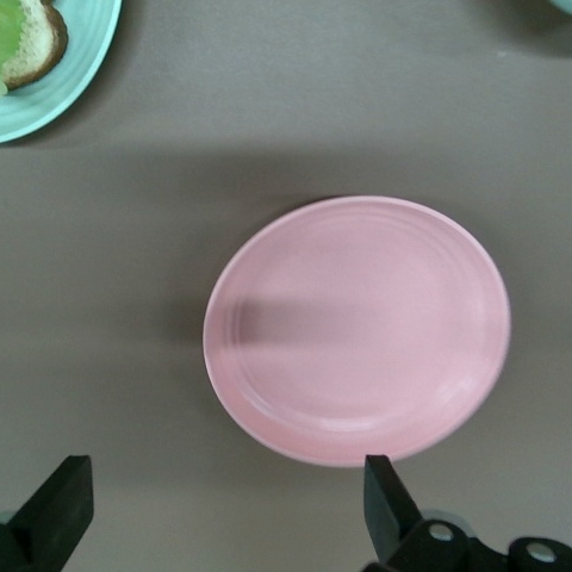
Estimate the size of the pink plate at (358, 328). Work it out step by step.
Actual span: about 19.9 cm
Edges: (203, 331), (510, 331)
Span in pixels = 510 - 203 = 307 px
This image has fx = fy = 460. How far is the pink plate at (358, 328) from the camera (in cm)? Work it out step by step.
Depth = focal length * actual span / span in pixels = 460 * 19.9 / 307 = 29.8 cm
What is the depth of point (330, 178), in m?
0.288
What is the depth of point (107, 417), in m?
0.359
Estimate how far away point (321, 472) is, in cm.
37.7
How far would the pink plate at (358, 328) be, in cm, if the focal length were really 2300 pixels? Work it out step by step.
Depth = focal length * actual span / span in pixels = 2300 * 19.9 / 307 = 149.1 cm
